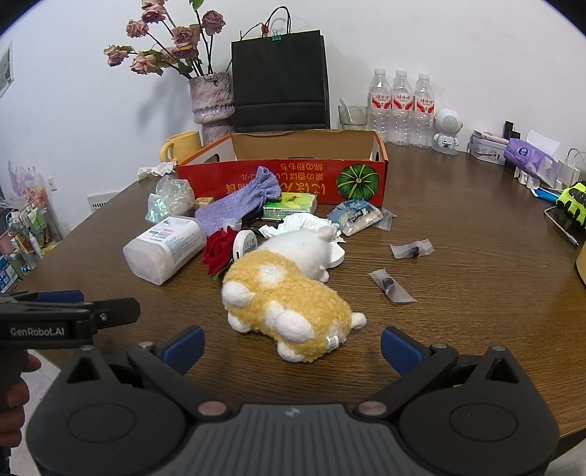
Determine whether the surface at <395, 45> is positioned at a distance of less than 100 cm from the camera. yep
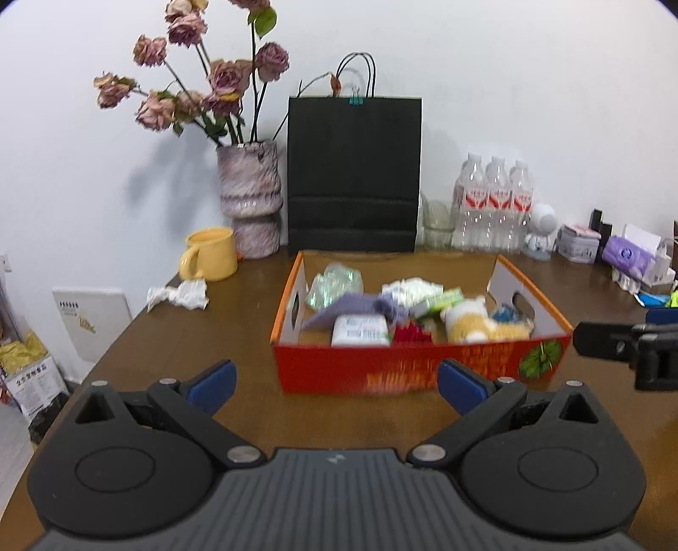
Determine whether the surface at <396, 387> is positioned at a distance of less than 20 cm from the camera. nope
